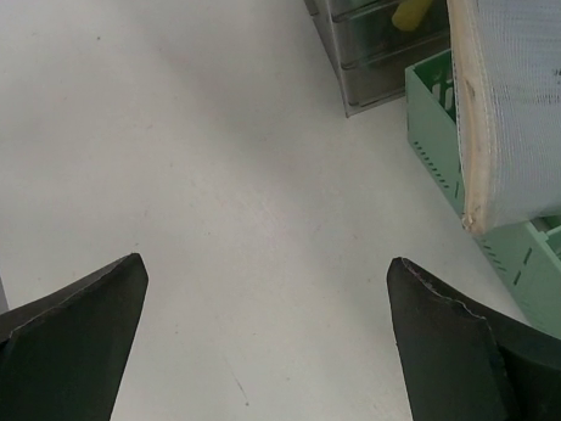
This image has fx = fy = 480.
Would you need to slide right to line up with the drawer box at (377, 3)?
Yes.
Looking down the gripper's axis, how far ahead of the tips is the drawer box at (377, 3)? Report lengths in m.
0.280
